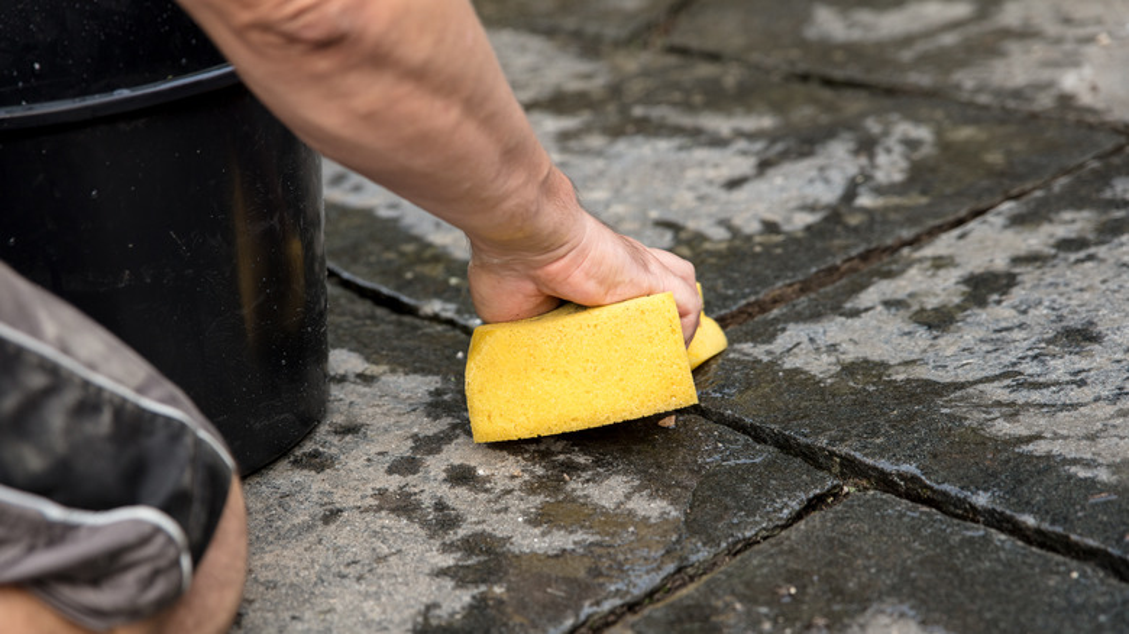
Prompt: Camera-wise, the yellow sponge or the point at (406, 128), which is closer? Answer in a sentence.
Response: Weighing the yellow sponge against the point at (406, 128) for camera distance, the nearer is the point at (406, 128).

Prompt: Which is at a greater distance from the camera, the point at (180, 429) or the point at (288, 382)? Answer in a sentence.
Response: In terms of distance to the camera, between the point at (180, 429) and the point at (288, 382) the larger belongs to the point at (288, 382).

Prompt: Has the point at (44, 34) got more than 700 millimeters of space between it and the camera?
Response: yes

